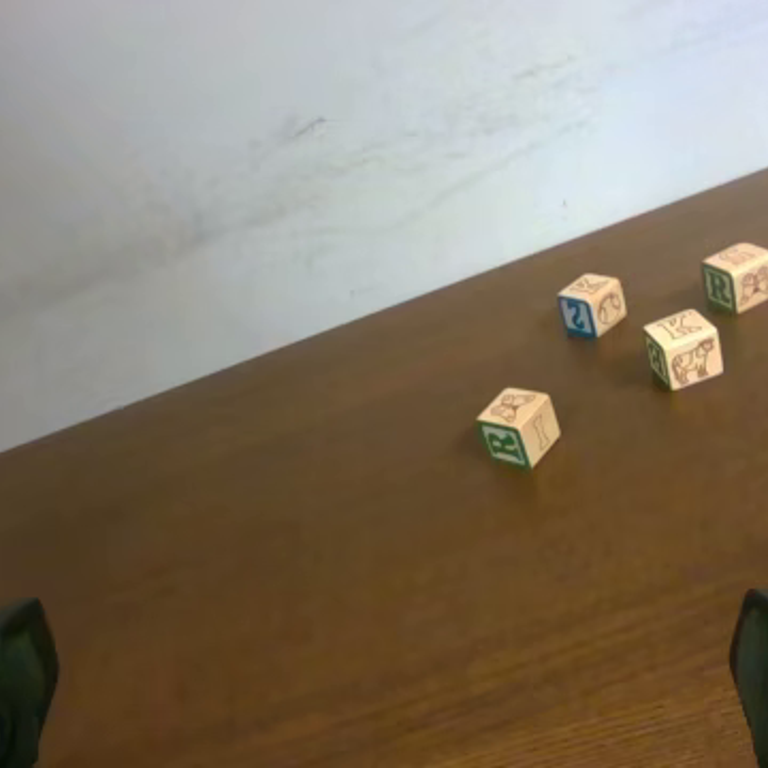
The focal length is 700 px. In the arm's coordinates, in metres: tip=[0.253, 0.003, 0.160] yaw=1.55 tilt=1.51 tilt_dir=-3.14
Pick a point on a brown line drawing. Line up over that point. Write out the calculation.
Brown line drawing: pixel (692, 361)
Where the gripper would land: below the image
Error right in the image ≈ 0.116 m
Error up in the image ≈ 0.271 m
Image right, in the arm's axes = (cos(yaw), sin(yaw)) = (cos(1.55), sin(1.55)) = (0.021, 1.000)
Image up, in the arm's axes = (-sin(yaw), cos(yaw)) = (-1.000, 0.021)
Move = error right · image right + error up · image up = 0.116 · (0.021, 1.000) + 0.271 · (-1.000, 0.021) = (-0.269, 0.122) m
Goal = tip + move = (0.253, 0.003) + (-0.269, 0.122) = (-0.016, 0.125) m
Distance to move = √((-0.269)² + 0.122²) = 0.295 m
Already lined up (within 0.02 m)? 0.295 ≥ 0.02, so no
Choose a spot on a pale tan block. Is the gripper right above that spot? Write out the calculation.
Pale tan block: pixel (517, 423)
Where the gripper would land: below the image
Error right in the image ≈ 0.016 m
Error up in the image ≈ 0.242 m
Image right, in the arm's axes = (cos(yaw), sin(yaw)) = (cos(1.55), sin(1.55)) = (0.021, 1.000)
Image up, in the arm's axes = (-sin(yaw), cos(yaw)) = (-1.000, 0.021)
Move = error right · image right + error up · image up = 0.016 · (0.021, 1.000) + 0.242 · (-1.000, 0.021) = (-0.242, 0.021) m
Goal = tip + move = (0.253, 0.003) + (-0.242, 0.021) = (0.011, 0.024) m
Distance to move = √((-0.242)² + 0.021²) = 0.243 m
Lined up (within 0.02 m)? 0.243 ≥ 0.02, so no
